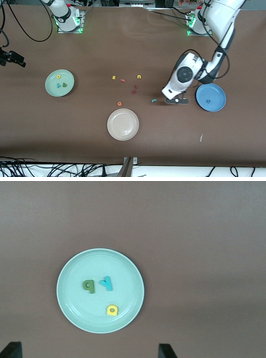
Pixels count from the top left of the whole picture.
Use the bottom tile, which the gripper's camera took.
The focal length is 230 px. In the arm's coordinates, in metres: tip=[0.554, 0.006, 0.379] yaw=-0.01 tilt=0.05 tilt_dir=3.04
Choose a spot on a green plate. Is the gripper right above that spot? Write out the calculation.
Green plate: pixel (73, 312)
Spot straight below the gripper: (108, 271)
Gap right in the picture ≈ -0.085 m
Gap up in the picture ≈ -0.096 m
Picture right, in the arm's axes = (cos(yaw), sin(yaw)) = (cos(-0.01), sin(-0.01)) = (1.000, -0.010)
Picture up, in the arm's axes = (-sin(yaw), cos(yaw)) = (0.010, 1.000)
Move = gap right × picture right + gap up × picture up = -0.085 × (1.000, -0.010) + (-0.096) × (0.010, 1.000) = (-0.086, -0.095) m
New position = tip + move = (0.554, 0.006) + (-0.086, -0.095) = (0.468, -0.089) m
Length of the move = √((-0.086)² + (-0.095)²) = 0.128 m
Lined up (within 0.02 m)? 0.128 ≥ 0.02, so no
